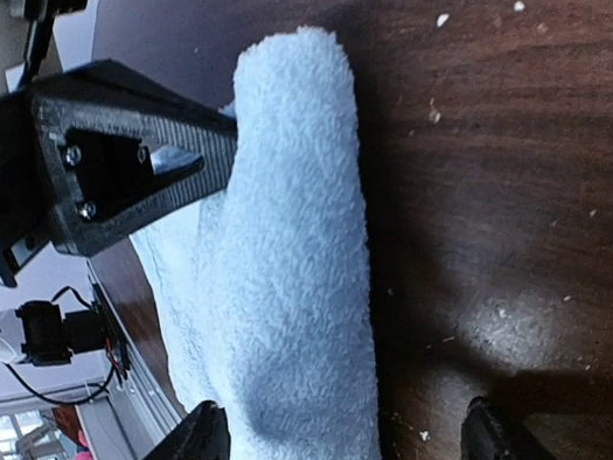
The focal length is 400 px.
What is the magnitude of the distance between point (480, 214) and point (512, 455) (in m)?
0.06

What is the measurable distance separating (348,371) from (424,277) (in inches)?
1.30

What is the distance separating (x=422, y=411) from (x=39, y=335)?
1.681 ft

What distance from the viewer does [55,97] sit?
0.11 metres

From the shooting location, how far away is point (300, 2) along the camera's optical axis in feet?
0.43

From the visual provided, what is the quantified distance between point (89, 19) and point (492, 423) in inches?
30.86

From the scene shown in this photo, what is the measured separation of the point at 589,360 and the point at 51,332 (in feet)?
1.87

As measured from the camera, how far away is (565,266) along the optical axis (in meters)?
0.07

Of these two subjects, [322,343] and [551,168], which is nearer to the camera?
[551,168]

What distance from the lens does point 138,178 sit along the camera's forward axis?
152 mm

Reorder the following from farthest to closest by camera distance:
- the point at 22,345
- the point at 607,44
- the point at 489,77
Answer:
the point at 22,345 → the point at 489,77 → the point at 607,44

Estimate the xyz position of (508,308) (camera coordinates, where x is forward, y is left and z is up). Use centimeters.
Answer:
(8.5, -4.8, -1.9)

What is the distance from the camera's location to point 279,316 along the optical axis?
0.326 ft

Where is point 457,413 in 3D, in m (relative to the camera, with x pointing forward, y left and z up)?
(0.098, -0.042, -0.053)

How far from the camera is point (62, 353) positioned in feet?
1.49

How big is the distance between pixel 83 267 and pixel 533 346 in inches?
31.22

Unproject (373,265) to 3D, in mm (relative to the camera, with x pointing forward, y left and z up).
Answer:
(119, -20, -11)

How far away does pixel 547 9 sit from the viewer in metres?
0.07

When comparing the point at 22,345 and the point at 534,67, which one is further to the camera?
the point at 22,345

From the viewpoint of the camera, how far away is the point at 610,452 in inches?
2.49

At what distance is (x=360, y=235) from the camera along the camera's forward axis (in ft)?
0.34

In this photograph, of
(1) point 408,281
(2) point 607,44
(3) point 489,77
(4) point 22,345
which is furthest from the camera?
(4) point 22,345

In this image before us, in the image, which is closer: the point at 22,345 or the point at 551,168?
the point at 551,168
